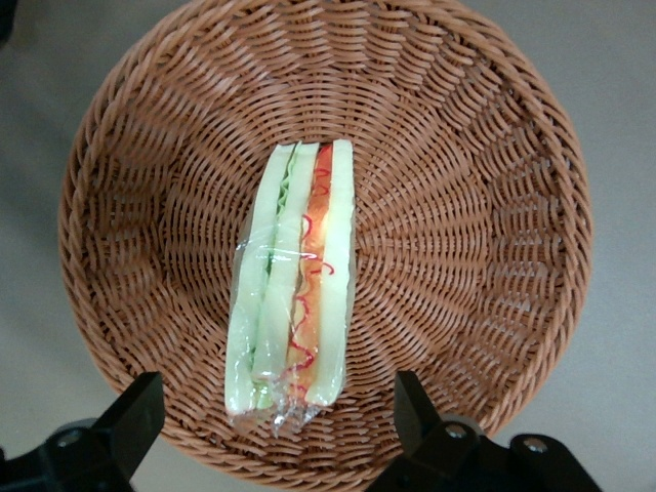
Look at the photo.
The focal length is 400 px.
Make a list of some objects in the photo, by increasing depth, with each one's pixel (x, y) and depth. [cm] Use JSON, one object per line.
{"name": "plastic wrapped sandwich", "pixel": [292, 293], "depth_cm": 17.5}
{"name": "brown wicker basket", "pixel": [475, 223], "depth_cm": 25.4}

